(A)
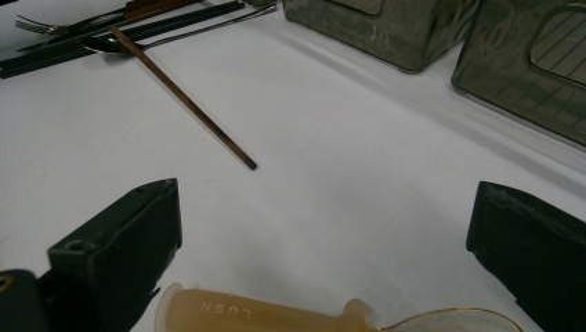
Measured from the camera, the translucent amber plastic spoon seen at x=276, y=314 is 11 cm away.
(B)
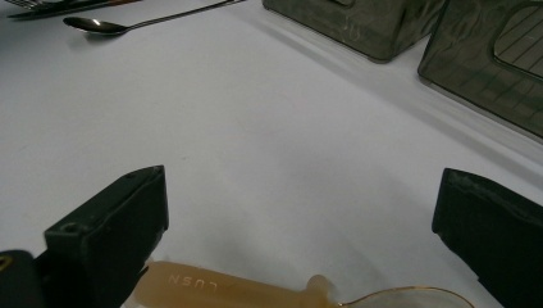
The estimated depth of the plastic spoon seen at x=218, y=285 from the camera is 11 cm.
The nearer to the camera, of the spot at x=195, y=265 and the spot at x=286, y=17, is the spot at x=195, y=265.
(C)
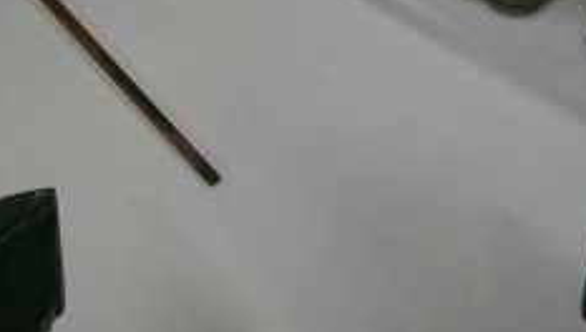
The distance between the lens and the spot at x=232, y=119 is 19 cm.
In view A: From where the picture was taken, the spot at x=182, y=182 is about 17 cm away.
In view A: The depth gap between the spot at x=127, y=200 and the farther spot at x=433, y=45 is 13 cm.
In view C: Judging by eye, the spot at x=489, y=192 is 16 cm from the camera.
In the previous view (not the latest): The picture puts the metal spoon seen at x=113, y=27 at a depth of 26 cm.
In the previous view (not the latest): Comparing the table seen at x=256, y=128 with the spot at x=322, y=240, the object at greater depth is the table seen at x=256, y=128.
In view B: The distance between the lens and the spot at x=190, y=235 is 13 cm.
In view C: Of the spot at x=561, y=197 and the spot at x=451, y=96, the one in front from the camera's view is the spot at x=561, y=197.
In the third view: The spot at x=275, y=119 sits 18 cm from the camera.
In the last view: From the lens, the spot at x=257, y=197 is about 16 cm away.
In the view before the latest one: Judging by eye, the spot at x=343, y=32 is 22 cm from the camera.
